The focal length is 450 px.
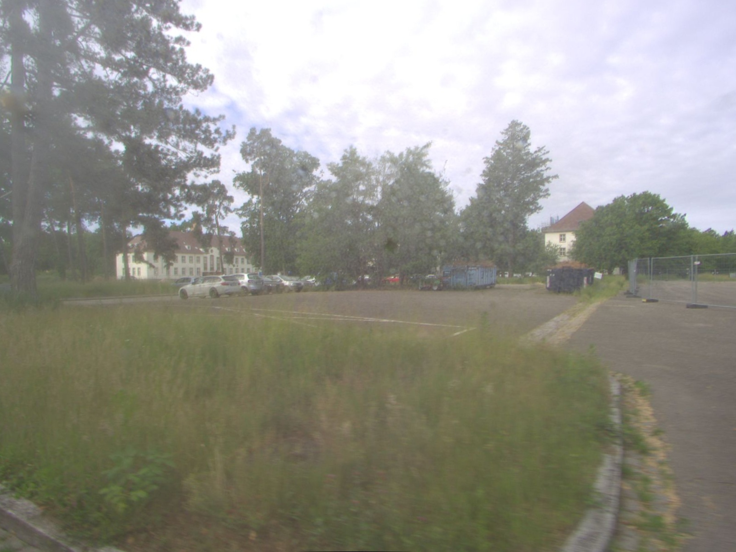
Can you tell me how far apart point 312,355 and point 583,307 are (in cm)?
1792

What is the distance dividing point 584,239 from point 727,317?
203 feet

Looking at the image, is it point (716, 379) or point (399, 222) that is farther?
point (399, 222)

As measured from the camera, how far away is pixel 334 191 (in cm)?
3284

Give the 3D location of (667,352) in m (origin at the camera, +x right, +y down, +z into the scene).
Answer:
(5.61, 1.38, 8.64)

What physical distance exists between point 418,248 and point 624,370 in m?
27.3

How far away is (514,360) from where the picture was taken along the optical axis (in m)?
5.99

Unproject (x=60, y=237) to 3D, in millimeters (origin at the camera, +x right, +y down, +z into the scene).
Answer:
(-52001, -6246, 74634)

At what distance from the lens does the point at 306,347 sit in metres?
5.86

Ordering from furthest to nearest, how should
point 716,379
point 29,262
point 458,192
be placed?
1. point 458,192
2. point 29,262
3. point 716,379

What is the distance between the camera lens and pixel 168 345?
5.60 metres

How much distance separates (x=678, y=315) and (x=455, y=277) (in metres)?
17.8

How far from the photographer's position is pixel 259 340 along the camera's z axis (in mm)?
5371

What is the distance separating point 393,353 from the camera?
5304 millimetres

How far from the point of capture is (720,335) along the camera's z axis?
10819mm

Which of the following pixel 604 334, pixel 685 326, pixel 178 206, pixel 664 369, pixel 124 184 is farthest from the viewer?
pixel 178 206

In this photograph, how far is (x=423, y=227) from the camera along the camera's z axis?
3006 centimetres

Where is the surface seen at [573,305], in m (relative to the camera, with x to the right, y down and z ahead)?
(9.26, 1.28, 20.70)

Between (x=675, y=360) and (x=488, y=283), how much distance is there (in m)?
27.9

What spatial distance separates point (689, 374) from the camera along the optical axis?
22.2ft

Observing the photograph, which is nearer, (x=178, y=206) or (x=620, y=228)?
(x=178, y=206)

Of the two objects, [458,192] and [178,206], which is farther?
[458,192]

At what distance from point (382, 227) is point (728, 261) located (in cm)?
2153
